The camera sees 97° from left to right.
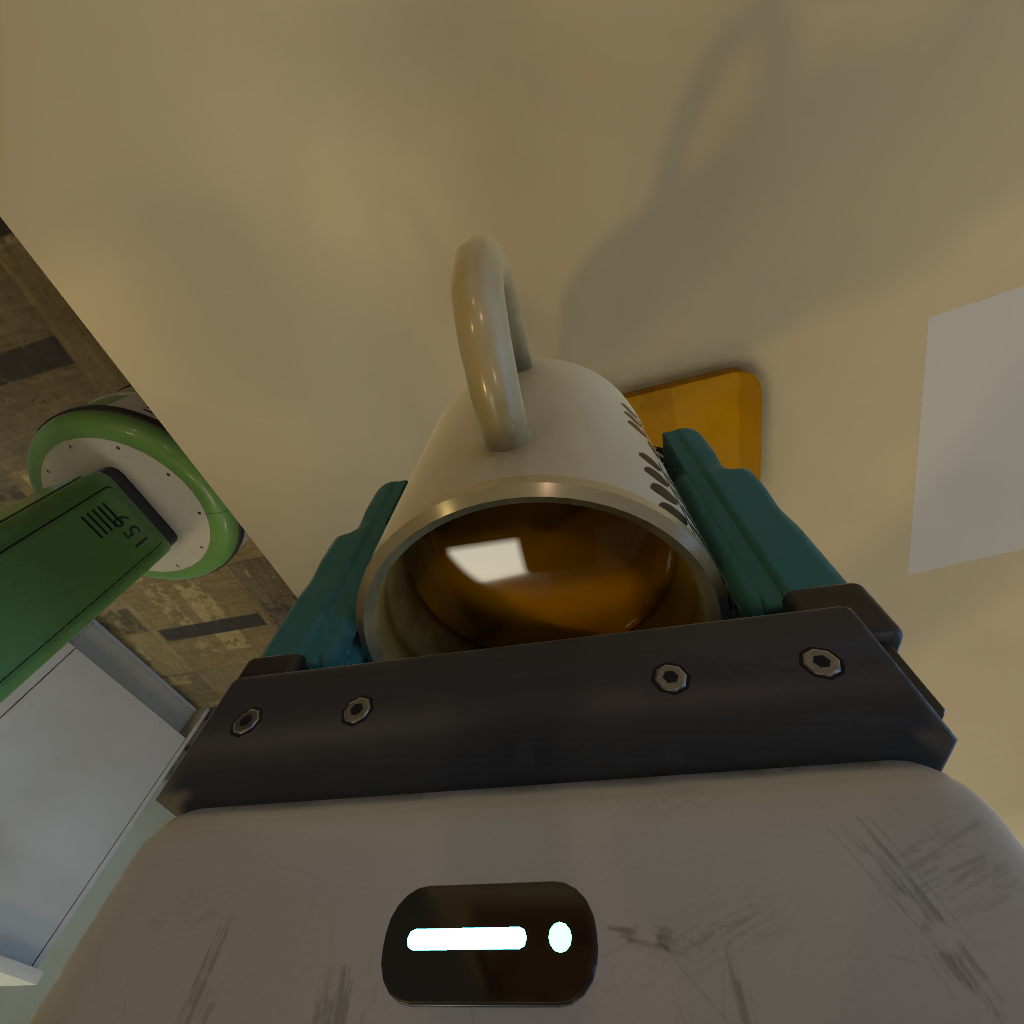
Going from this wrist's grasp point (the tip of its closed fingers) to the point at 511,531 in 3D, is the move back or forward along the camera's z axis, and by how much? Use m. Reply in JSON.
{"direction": "back", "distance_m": 0.034}

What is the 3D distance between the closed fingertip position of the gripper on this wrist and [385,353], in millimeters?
137

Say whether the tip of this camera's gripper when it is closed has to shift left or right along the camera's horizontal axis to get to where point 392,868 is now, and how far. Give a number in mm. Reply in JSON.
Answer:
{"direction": "left", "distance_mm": 21}

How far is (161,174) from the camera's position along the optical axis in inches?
7.91

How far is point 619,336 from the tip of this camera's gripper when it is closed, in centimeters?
12.0

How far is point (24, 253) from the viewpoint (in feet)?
3.649

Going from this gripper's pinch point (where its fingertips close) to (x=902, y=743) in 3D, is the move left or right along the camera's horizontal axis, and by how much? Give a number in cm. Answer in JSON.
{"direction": "right", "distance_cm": 3.1}

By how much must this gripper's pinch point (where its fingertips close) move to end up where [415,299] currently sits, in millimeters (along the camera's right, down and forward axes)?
(-56, -98, 71)

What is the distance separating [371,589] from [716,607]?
0.070 metres

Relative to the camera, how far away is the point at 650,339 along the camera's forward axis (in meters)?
0.229

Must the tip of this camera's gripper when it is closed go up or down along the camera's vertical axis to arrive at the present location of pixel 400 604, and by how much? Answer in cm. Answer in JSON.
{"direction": "down", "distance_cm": 3.1}

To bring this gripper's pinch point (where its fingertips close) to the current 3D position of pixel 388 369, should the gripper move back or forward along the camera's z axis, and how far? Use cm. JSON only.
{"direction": "forward", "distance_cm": 9.0}

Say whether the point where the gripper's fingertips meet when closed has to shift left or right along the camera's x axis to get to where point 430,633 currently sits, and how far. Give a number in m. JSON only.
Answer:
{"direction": "left", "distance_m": 0.032}

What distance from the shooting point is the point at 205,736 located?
0.067 metres

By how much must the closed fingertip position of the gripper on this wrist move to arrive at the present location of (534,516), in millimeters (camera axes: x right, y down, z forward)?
(-3, 8, -36)

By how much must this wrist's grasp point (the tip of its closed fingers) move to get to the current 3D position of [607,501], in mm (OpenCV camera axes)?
(8, 5, -74)

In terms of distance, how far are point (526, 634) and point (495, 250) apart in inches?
4.02

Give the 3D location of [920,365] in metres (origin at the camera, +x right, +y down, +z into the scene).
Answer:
(0.206, -0.074, 0.230)

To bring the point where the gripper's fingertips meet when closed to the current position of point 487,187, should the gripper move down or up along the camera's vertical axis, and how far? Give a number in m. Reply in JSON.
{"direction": "up", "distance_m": 0.135}

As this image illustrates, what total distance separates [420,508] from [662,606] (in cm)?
7.5
